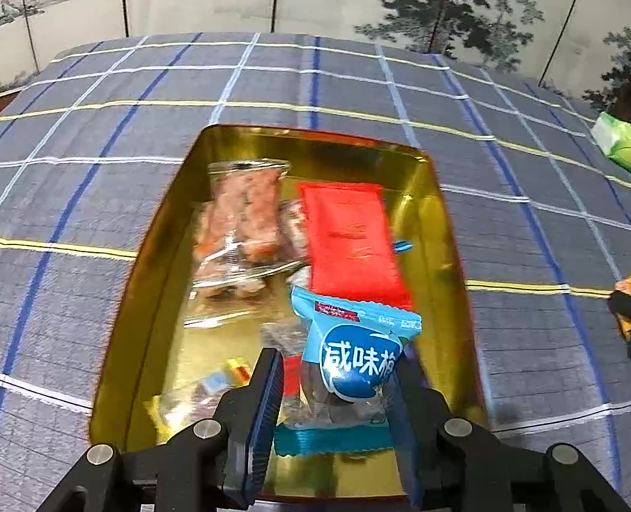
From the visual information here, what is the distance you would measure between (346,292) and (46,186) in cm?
29.6

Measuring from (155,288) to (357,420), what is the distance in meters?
0.150

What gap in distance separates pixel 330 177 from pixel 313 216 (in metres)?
0.083

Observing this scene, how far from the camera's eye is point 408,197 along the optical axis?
0.954 ft

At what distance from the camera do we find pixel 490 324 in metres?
0.232

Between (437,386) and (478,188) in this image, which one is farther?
(478,188)

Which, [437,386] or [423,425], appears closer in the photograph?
[423,425]

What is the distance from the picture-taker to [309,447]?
0.106 meters

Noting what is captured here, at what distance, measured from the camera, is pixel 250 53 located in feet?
1.578

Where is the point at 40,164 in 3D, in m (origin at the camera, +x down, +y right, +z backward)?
(-0.096, -0.286, -0.292)

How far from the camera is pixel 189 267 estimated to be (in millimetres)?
232

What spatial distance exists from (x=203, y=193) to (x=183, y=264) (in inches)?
2.60

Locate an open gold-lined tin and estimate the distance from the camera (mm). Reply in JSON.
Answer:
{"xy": [313, 136], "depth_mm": 264}

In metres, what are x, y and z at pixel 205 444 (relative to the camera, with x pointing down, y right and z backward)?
(0.042, -0.025, -0.071)

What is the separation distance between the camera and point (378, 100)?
415 millimetres

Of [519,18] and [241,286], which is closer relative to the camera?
[241,286]

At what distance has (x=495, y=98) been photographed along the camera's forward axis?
0.492 metres

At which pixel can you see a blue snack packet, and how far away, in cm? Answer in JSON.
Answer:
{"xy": [360, 350], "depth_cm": 10.2}

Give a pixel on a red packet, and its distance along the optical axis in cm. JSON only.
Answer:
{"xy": [354, 237], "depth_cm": 21.5}

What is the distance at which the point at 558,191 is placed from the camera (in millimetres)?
351
